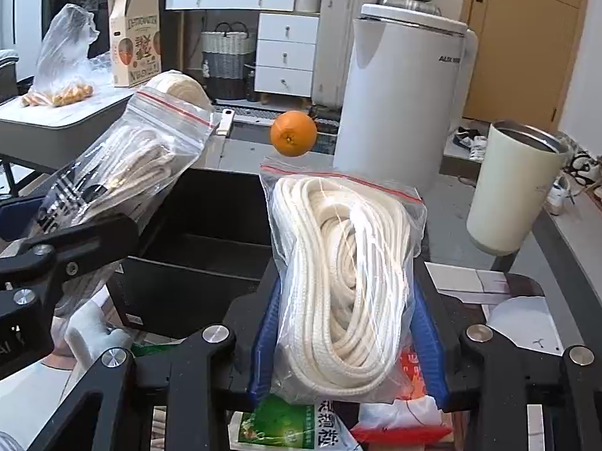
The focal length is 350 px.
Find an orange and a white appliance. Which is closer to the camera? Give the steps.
Orange: pixel (293, 135), depth ≈ 46.2 cm
White appliance: pixel (410, 68), depth ≈ 36.0 cm
Comparison: 36.0 < 46.2
Closer: white appliance
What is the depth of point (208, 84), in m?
2.134
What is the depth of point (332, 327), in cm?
9.0
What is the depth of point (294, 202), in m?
0.119
